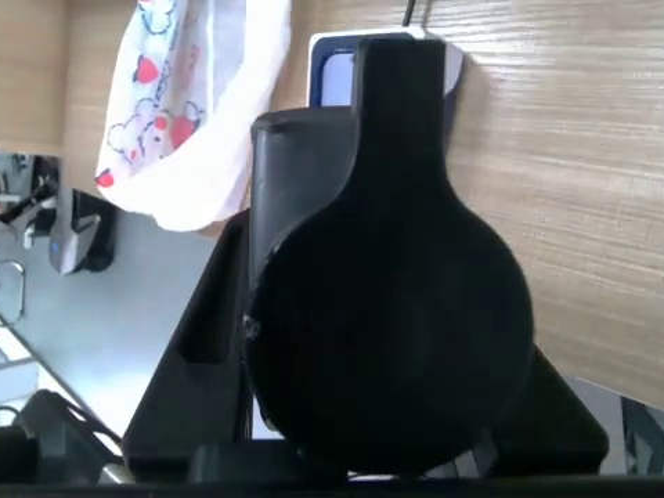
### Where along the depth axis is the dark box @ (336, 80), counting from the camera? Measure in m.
0.322

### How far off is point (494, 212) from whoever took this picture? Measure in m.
0.327

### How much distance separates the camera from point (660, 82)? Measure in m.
0.272

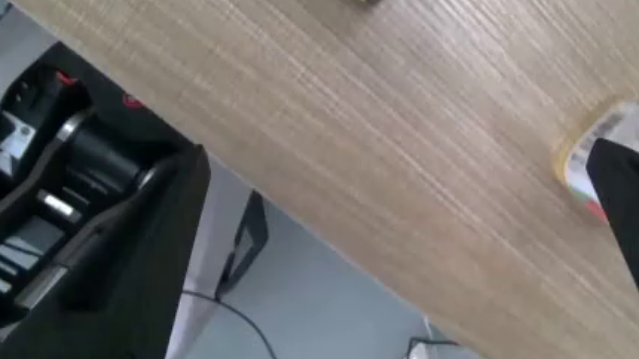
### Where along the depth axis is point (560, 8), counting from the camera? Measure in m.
0.234

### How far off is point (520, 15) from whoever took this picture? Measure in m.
0.236

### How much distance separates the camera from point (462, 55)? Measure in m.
0.242

